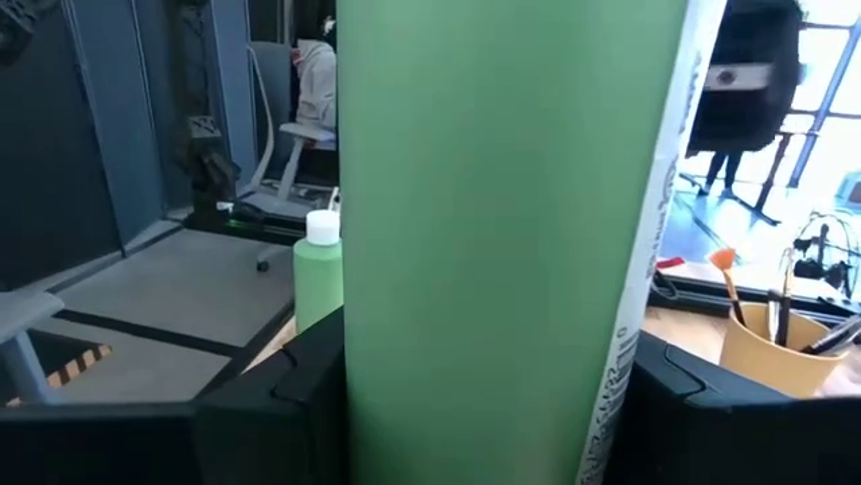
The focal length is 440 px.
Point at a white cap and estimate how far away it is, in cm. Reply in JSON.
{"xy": [320, 220], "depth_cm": 36.3}
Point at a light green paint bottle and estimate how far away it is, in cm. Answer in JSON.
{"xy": [318, 262], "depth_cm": 35.7}
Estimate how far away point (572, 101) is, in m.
0.047
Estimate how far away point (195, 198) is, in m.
0.672
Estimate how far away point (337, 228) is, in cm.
36.8
